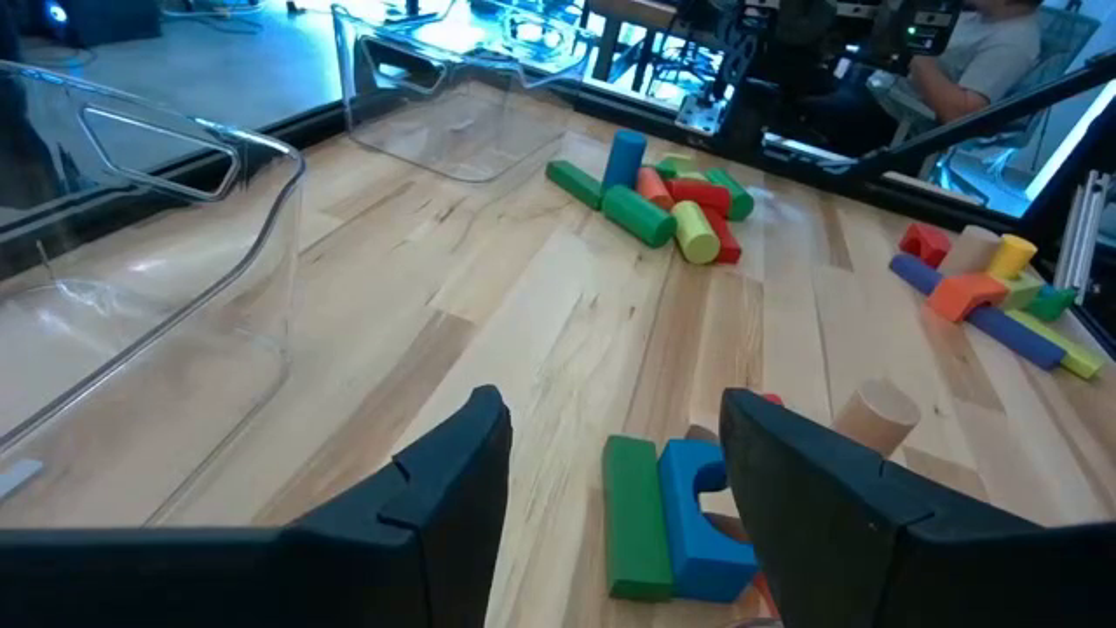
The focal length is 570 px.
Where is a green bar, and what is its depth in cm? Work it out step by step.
Pixel: (637, 552)
Edges: (606, 520), (664, 517)
Apparent size = √((664 − 606)² + (520 − 517)²) = 58 px
True size ≈ 2.5 cm
Depth = focal length × true size / apparent size = 570 × 2.5 / 58 = 24.6 cm
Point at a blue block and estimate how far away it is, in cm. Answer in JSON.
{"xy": [715, 567], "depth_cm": 22.0}
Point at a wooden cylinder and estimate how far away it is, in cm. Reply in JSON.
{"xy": [877, 417], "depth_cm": 26.3}
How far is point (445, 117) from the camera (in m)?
0.491
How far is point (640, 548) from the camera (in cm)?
23.1
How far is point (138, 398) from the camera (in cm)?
25.2
